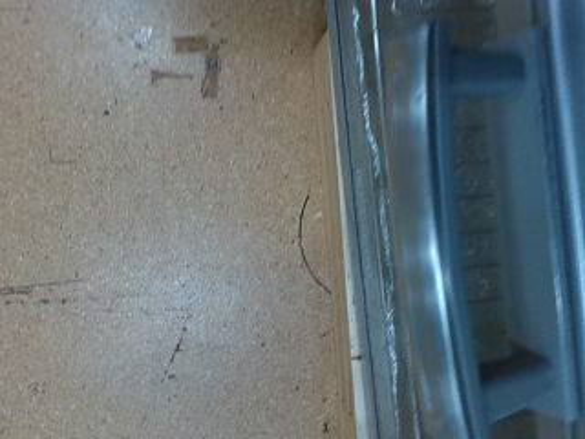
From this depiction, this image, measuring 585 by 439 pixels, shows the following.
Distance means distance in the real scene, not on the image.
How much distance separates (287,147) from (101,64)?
14.1 centimetres

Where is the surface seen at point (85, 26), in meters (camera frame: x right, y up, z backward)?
(-0.149, 0.131, -0.389)

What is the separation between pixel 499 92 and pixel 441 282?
0.215 feet

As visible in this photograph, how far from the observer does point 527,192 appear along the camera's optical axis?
188 millimetres

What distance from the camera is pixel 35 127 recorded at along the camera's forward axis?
1.271 ft

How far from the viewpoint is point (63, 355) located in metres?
0.395

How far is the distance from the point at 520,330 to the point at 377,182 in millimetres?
150

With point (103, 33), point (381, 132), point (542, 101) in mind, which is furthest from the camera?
point (103, 33)

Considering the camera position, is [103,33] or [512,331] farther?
[103,33]

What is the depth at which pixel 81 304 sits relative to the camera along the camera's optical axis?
39.5cm

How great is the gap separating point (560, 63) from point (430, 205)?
0.219ft

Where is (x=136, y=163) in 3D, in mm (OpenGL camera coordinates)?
(-117, 38, -397)

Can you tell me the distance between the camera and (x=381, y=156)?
327mm

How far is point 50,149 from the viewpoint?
38.9 centimetres

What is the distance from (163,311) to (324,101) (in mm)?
188

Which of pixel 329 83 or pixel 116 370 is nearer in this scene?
pixel 329 83

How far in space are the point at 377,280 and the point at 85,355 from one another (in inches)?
8.53

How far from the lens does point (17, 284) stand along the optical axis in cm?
39.0

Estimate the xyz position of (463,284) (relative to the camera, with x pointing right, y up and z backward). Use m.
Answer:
(0.047, -0.019, -0.161)

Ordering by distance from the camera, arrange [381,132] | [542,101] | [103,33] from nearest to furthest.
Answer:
[542,101]
[381,132]
[103,33]

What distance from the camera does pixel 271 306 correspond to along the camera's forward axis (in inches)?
16.23

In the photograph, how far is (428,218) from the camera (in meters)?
0.160

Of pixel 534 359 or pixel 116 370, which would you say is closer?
pixel 534 359
